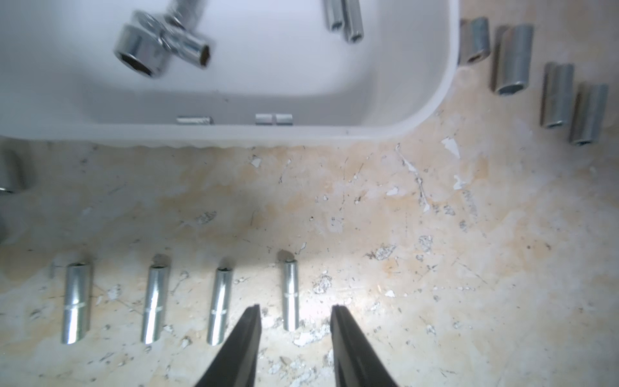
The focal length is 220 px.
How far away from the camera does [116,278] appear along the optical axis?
151 mm

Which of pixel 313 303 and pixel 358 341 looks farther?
pixel 313 303

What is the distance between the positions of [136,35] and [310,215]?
157mm

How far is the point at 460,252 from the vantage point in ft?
0.596

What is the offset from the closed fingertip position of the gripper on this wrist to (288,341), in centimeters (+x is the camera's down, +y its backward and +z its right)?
(5.4, -6.9, -1.0)

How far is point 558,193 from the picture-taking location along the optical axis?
0.194 m

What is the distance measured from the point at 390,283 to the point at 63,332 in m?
0.230

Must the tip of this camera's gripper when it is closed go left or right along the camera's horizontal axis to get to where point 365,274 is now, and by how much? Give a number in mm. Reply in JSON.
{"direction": "right", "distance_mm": 50}

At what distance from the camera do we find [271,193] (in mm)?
165

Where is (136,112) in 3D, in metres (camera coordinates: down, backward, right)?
(-0.054, -0.152, -0.116)

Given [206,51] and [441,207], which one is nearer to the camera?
[206,51]

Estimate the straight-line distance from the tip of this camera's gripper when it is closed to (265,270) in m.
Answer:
0.073

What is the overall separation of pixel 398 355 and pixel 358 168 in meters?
0.145

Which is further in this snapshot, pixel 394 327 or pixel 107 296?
pixel 394 327

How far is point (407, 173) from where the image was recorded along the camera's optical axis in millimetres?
178

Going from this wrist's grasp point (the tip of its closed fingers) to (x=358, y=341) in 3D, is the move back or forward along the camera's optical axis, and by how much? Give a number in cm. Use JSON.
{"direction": "back", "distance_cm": 2.3}

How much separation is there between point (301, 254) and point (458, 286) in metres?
0.135

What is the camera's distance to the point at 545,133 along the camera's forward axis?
0.638ft

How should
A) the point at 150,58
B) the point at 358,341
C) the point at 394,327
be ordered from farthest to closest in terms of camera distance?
1. the point at 394,327
2. the point at 150,58
3. the point at 358,341

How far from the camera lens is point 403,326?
0.573 feet

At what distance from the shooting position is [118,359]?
150 mm

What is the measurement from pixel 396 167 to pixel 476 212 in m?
0.081

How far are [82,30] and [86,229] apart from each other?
0.129 m

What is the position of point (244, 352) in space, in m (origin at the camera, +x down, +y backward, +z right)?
(0.046, -0.068, -0.018)

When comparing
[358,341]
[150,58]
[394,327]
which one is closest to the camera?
[358,341]

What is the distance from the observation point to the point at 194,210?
0.519ft

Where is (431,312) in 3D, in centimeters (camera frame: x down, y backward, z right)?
(9.2, -17.8, 10.7)
